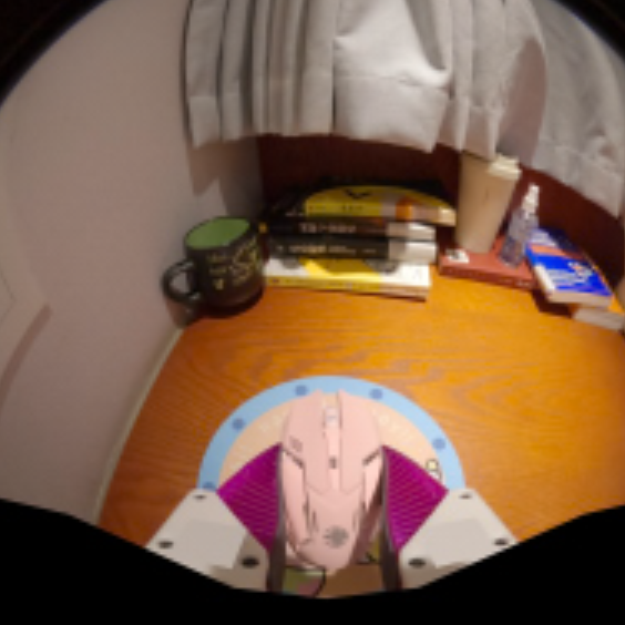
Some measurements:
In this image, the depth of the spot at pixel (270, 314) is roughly 349 mm.
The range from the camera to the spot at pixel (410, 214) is 349 mm.
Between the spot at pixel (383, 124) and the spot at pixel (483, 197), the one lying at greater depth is the spot at pixel (483, 197).
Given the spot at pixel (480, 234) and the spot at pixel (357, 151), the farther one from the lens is the spot at pixel (357, 151).
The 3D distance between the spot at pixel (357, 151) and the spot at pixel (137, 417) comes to 499 mm.
